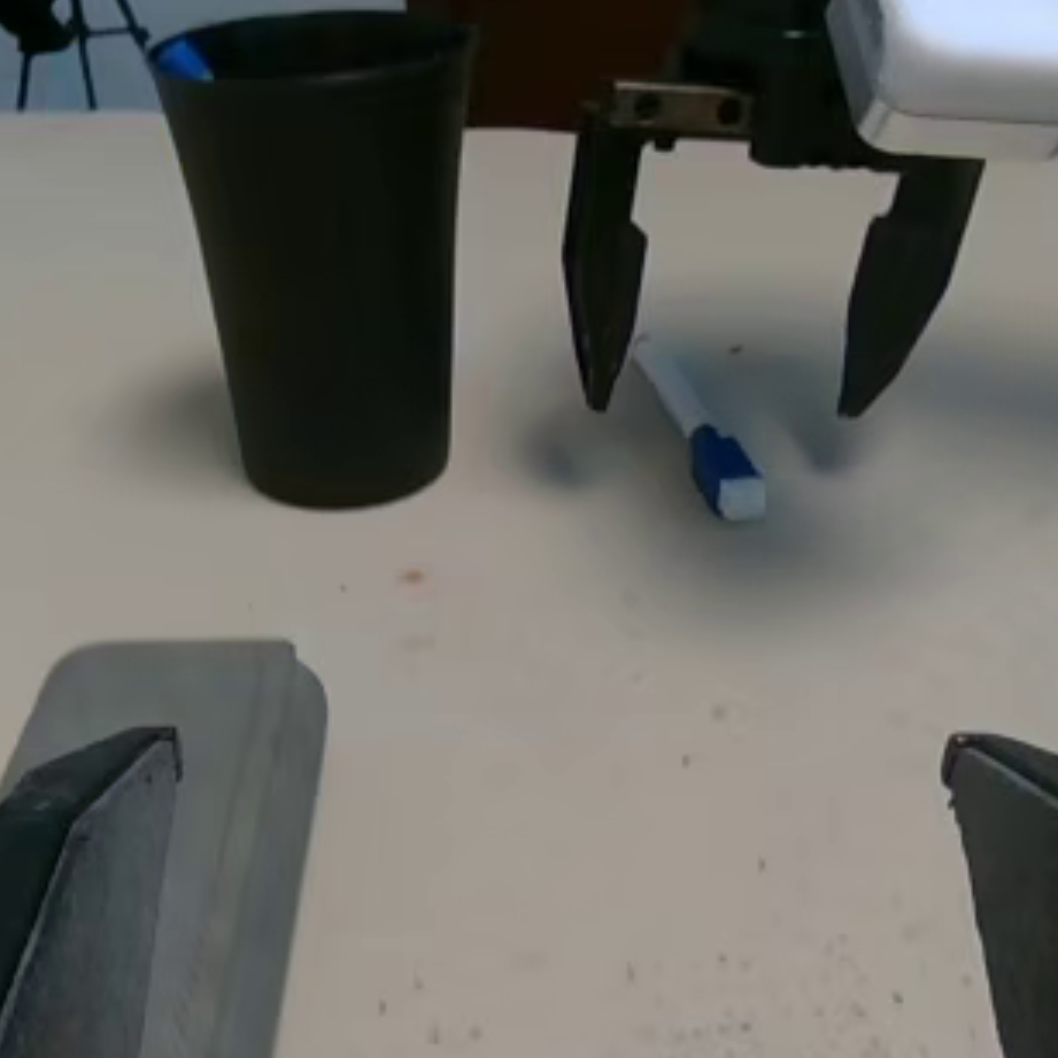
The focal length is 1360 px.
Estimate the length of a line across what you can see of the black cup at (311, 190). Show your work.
Real size: about 13.1 cm
Endpoints: (311, 15), (311, 504)
Size in pixels = 504 - 15 = 489 px
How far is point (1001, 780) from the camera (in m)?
0.109
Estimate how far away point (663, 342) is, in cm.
45.2
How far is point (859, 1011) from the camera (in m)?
0.223
